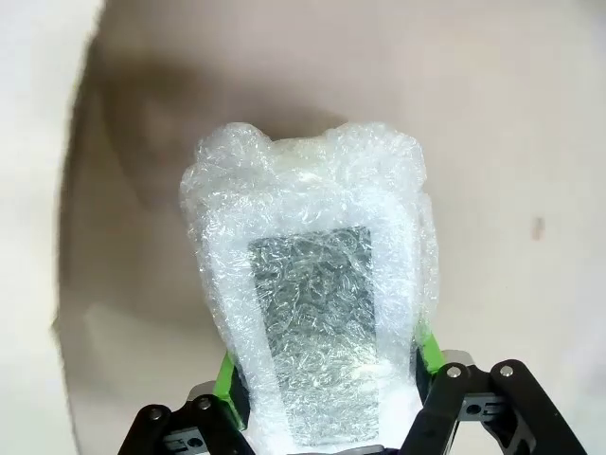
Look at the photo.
In camera coordinates, the surface at <566, 291> has a depth of 10.7 inches.
The range from the camera to the surface at <303, 276> is 4.8 inches.
From the camera, the surface at <557, 373> is more distant than the surface at <81, 408> by 3.8 inches.
The depth at the surface at <109, 321> is 7.9 inches.
From the viewpoint of this photo, the surface at <324, 92> is 7.2 inches away.
The distance between the lens and the surface at <571, 107> is 8.4 inches.
The vector from the surface at <109, 321> to the surface at <324, 92> has a length of 7.8 inches.
distance from the surface at <81, 408> to the surface at <566, 291> is roughly 18.2 inches
